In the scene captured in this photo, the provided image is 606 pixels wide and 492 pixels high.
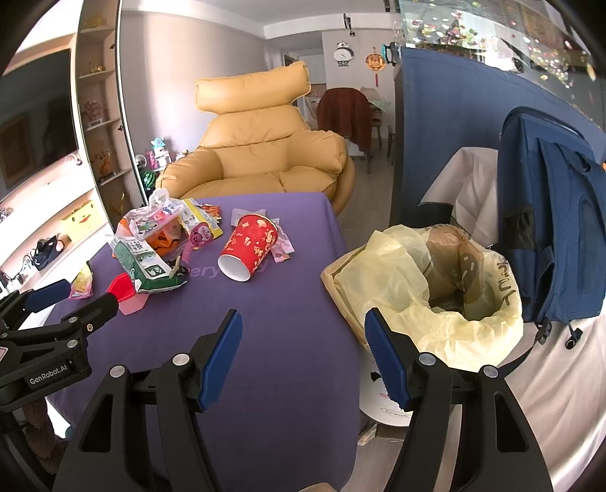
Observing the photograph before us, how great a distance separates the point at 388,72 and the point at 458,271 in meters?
4.523

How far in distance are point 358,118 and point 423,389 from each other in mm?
2236

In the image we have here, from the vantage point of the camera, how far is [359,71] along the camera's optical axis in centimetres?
322.5

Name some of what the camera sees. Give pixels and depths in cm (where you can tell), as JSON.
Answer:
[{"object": "blue backpack", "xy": [549, 227]}, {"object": "blue partition", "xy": [447, 125], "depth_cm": 46.7}, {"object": "yellow bag", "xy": [436, 291], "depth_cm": 31.1}]

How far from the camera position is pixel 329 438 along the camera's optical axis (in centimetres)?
15.6

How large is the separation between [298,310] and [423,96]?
0.599 metres

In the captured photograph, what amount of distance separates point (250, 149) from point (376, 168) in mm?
1861

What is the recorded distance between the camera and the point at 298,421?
17.0 cm

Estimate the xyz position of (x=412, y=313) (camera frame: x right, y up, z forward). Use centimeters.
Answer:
(10.1, -5.5, 19.7)

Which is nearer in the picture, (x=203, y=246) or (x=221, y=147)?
(x=203, y=246)

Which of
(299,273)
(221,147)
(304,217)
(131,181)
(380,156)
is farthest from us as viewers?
(380,156)

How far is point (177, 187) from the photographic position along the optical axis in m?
0.720

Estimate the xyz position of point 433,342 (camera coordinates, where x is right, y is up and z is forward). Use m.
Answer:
(0.116, -0.078, 0.175)

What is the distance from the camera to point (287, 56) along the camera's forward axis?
4.066m

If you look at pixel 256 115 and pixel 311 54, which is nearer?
pixel 256 115

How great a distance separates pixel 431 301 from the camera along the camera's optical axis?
0.317 metres

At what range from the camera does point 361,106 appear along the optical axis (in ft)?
5.829

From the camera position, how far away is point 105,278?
33.3cm
